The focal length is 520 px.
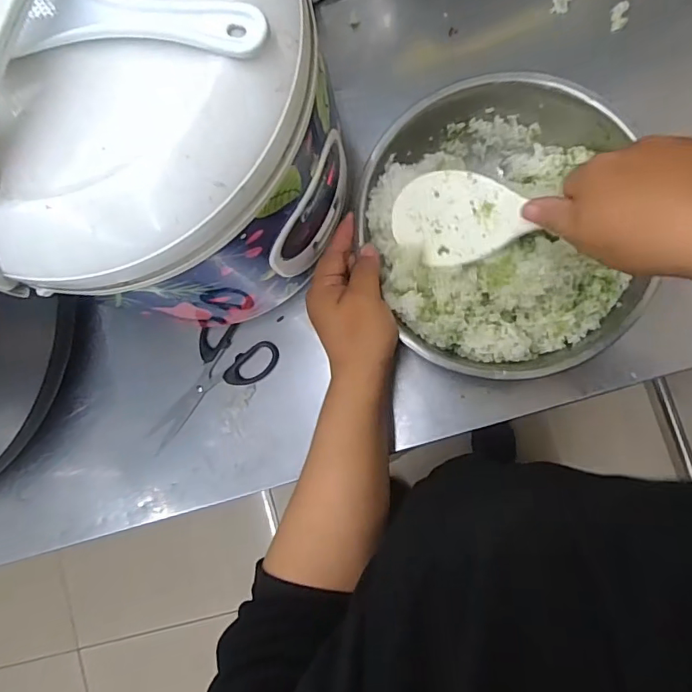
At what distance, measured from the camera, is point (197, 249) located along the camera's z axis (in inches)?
10.82

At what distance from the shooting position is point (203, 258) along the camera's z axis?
289 millimetres

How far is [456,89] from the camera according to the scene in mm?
387

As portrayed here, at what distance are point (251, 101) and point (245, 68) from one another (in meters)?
0.014

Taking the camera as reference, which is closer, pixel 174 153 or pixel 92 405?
pixel 174 153

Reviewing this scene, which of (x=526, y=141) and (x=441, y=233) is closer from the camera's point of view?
(x=441, y=233)

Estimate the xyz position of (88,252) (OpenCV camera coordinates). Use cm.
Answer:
(-12.8, -4.6, 25.6)

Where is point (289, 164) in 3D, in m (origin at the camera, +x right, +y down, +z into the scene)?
(-0.031, -0.100, 0.285)

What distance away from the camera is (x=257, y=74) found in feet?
0.817

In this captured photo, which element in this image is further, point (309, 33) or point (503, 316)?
point (503, 316)

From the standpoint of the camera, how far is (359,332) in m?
0.356

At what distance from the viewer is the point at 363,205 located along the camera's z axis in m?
0.398

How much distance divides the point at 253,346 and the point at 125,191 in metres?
0.240

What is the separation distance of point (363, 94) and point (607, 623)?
0.537 m

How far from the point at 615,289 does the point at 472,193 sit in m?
0.129

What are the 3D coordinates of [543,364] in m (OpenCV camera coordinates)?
(0.145, 0.013, 0.385)

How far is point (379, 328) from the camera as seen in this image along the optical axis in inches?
14.27

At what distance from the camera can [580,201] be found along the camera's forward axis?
287 mm

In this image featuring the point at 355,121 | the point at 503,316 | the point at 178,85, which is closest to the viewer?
the point at 178,85

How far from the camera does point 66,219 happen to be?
247 millimetres

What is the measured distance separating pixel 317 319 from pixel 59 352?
243mm

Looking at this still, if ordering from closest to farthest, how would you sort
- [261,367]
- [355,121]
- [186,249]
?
[186,249], [261,367], [355,121]

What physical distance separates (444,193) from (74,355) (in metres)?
0.360
